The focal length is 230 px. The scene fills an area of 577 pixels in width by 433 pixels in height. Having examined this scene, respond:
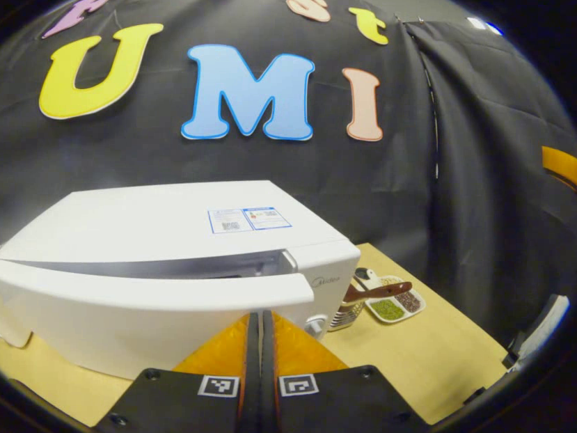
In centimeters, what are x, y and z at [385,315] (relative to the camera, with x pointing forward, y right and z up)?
(42.5, 22.6, -25.1)

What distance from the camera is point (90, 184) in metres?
0.373

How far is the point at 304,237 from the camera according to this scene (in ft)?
0.783

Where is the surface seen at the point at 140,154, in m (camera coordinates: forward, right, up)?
(0.423, -0.346, 0.170)

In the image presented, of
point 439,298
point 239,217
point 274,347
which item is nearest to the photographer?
point 274,347

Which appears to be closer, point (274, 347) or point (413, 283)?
point (274, 347)

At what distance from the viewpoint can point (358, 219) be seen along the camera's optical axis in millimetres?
772

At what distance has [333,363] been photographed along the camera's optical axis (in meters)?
0.080

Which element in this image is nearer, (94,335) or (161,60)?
(94,335)

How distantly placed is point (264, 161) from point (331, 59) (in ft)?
1.569

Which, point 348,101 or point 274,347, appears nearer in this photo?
point 274,347

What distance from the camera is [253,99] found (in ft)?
1.649

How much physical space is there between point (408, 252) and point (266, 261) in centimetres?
89.7

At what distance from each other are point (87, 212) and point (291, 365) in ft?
1.077

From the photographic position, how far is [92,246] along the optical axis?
0.155 meters

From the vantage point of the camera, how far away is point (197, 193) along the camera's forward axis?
0.337 meters

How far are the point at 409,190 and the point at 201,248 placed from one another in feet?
2.832

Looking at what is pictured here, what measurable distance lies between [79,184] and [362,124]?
34.16 inches

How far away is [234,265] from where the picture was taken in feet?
0.647

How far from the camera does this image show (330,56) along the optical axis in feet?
1.811

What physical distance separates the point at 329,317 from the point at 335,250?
0.116 metres

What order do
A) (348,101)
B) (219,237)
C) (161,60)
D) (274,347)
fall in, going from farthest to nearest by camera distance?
(348,101) → (161,60) → (219,237) → (274,347)

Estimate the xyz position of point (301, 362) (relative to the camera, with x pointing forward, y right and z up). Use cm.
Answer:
(8.2, 0.9, -7.5)
